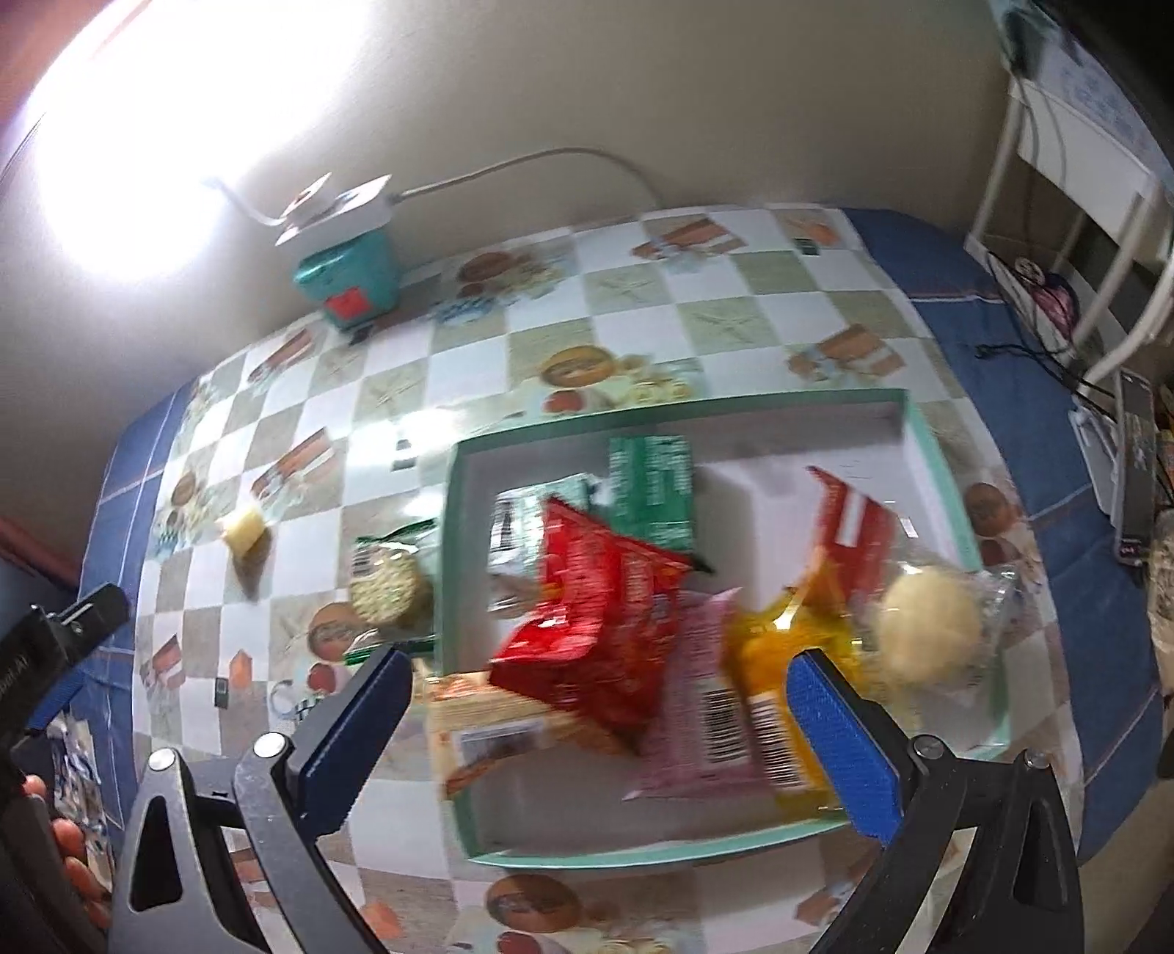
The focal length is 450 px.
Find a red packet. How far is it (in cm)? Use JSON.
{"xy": [595, 617], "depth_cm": 16.3}
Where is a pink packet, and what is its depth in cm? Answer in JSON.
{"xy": [705, 712], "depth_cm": 16.8}
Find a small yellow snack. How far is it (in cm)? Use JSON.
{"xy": [246, 529], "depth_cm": 26.3}
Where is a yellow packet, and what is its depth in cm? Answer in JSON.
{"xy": [778, 661], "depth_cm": 16.7}
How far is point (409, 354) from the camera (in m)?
0.333
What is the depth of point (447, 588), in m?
0.223
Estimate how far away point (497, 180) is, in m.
0.324
